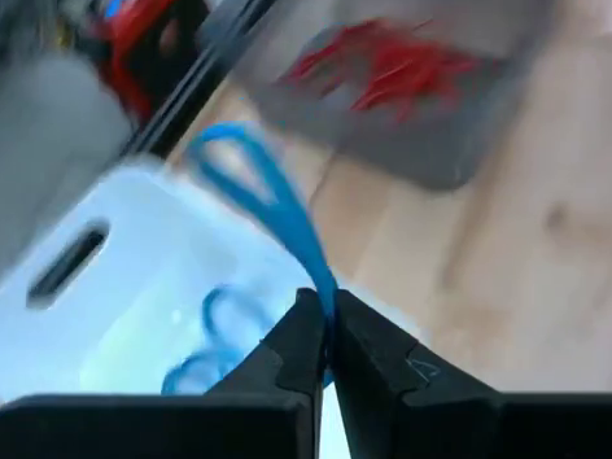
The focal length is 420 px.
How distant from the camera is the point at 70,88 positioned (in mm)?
1999

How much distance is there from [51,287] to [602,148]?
1.092 ft

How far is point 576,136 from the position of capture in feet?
0.864

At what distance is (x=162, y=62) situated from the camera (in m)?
1.553

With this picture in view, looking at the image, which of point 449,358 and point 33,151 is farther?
point 33,151

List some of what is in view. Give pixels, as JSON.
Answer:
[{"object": "blue rubber band", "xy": [258, 191]}]

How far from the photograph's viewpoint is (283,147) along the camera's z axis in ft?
1.044

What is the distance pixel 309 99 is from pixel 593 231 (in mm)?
209

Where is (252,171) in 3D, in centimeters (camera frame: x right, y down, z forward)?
(-4.1, -4.3, 31.5)

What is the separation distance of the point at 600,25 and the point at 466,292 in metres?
0.222

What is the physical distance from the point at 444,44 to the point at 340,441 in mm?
278

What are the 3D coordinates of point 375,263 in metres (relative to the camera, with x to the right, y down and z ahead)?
(0.041, 0.021, 0.255)

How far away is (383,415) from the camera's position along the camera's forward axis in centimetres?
6.4

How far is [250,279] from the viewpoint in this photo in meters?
0.264

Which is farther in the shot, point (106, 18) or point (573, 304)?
point (106, 18)

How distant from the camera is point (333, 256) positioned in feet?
0.869

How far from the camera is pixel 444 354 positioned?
0.222m

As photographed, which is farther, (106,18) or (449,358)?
(106,18)
